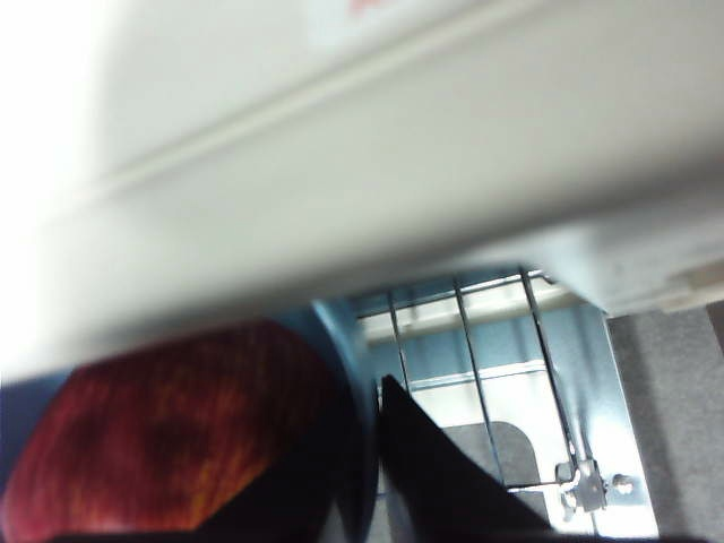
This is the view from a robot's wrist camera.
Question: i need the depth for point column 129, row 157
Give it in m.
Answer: 0.076

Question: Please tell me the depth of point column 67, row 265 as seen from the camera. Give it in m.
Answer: 0.077

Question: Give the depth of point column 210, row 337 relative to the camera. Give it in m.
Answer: 0.103

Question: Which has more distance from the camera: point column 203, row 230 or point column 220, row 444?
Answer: point column 220, row 444

